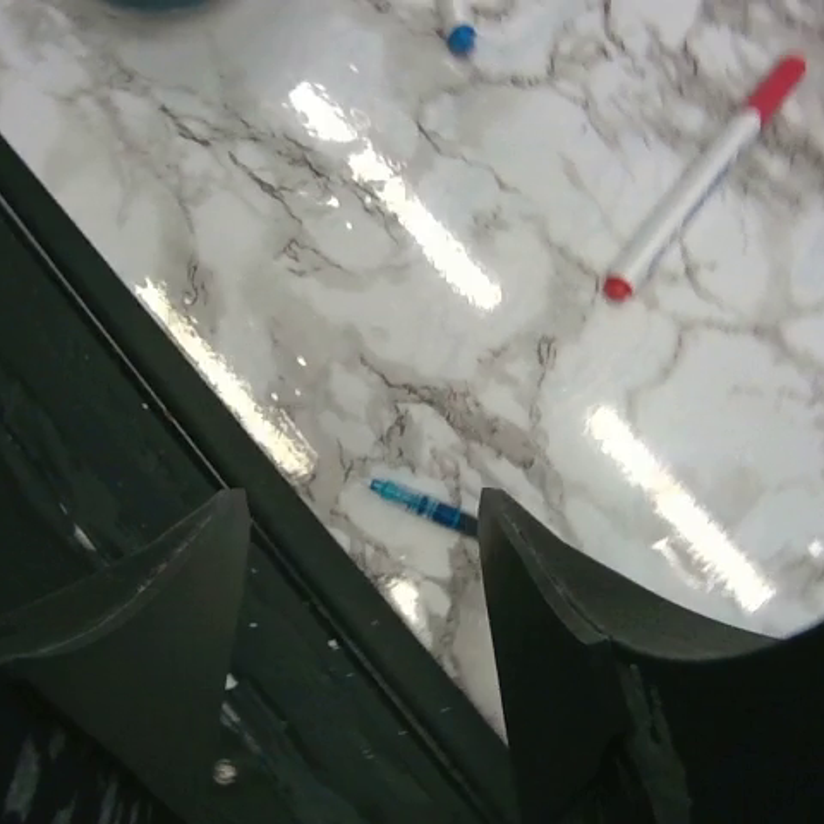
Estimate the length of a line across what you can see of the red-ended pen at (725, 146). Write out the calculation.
Real size ≈ 12.8 cm
Opposite edges: (607, 300), (796, 55)
Size in the image = √((796 - 607)² + (300 - 55)²) = 309 px
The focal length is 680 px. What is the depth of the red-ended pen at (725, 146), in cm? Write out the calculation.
Distance from the camera = focal length · real size / size in the image = 680 · 12.8 / 309 = 28.2 cm
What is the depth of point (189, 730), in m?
0.103
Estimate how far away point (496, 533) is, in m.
0.122
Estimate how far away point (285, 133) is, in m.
0.304
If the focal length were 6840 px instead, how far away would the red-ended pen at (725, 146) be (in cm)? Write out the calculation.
Distance from the camera = focal length · real size / size in the image = 6840 · 12.8 / 309 = 283.3 cm
